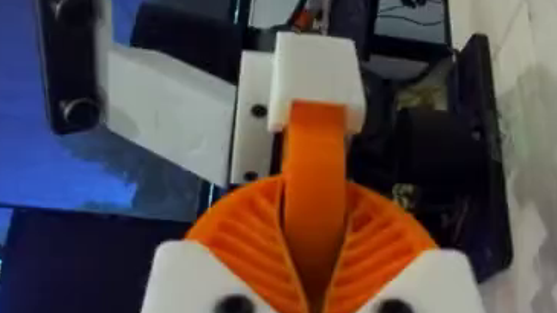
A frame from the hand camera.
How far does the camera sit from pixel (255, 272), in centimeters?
15.8 cm or so.
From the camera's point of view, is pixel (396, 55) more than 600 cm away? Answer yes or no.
no
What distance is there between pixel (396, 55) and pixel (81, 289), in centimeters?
My estimate is 167.3 cm.
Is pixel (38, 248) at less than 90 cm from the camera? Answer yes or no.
no
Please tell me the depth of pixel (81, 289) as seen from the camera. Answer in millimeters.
Approximately 1969 mm.
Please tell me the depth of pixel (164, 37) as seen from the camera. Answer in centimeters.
Estimated at 33.6 cm.
